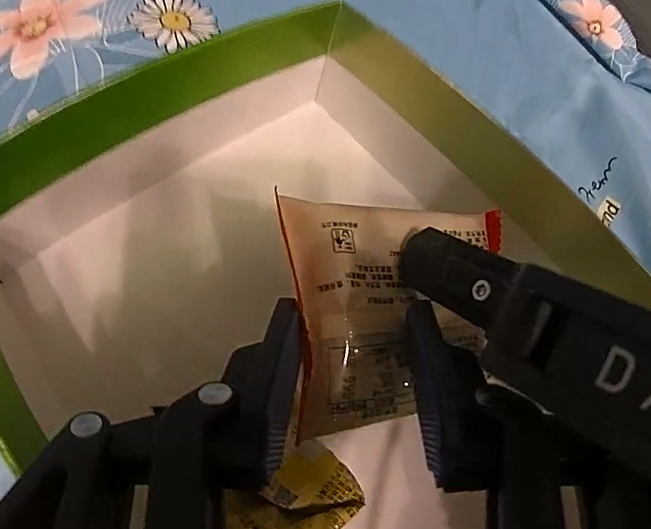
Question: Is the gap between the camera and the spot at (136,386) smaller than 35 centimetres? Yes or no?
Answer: yes

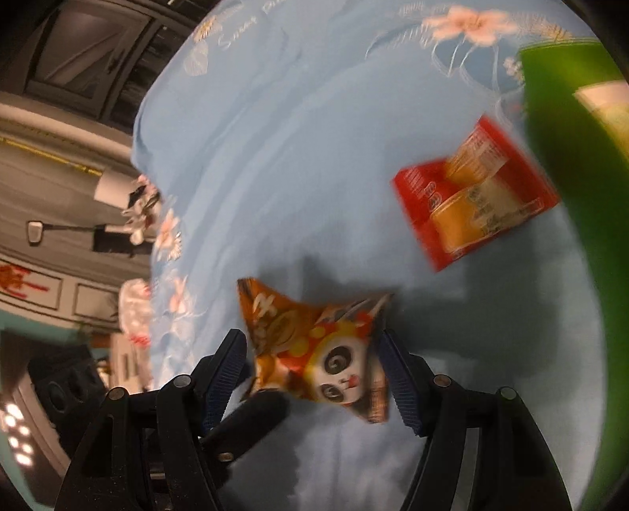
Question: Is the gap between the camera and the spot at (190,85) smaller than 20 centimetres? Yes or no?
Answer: no

